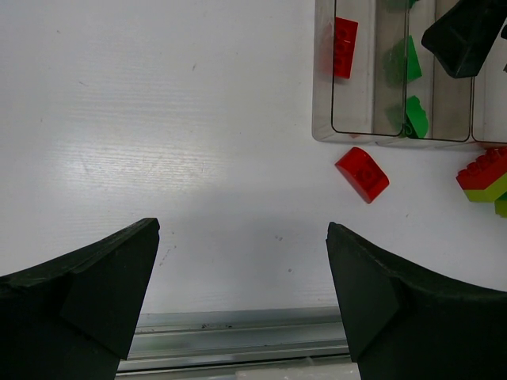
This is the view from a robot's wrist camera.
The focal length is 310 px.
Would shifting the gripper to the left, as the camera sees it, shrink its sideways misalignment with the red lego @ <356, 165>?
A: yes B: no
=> B: no
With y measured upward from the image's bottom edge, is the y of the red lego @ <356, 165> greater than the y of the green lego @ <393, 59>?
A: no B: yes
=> A: no
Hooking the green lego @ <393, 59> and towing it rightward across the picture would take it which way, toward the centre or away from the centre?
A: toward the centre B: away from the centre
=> B: away from the centre
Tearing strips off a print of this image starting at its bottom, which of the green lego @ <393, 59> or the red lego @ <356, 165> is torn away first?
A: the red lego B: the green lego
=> A: the red lego
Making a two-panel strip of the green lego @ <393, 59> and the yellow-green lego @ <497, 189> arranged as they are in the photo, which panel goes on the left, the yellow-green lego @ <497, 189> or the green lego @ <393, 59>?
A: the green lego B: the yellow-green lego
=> A: the green lego
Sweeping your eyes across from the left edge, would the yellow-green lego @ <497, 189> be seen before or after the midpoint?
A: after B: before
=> A: after
